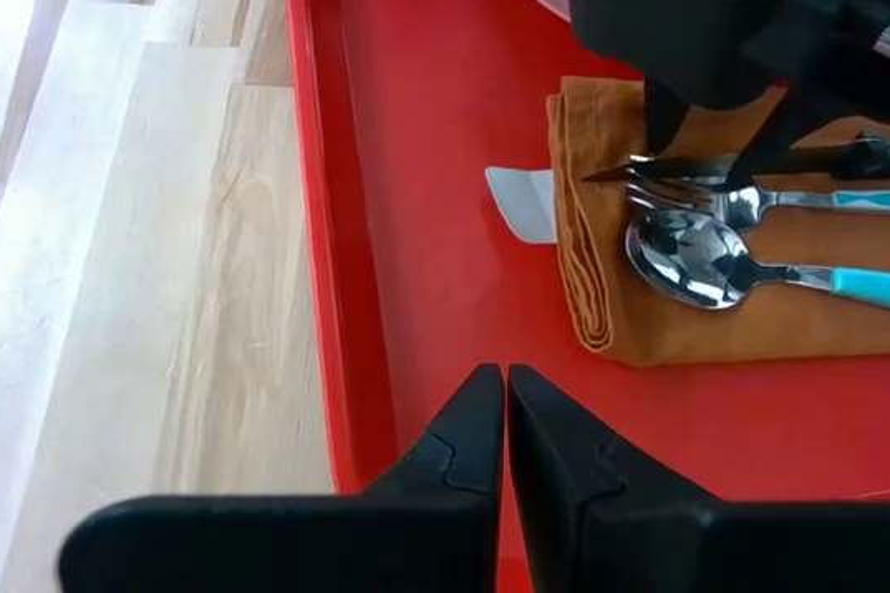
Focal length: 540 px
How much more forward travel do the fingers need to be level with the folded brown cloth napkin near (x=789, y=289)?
Approximately 4.3 inches
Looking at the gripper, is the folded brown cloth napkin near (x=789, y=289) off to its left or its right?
Right
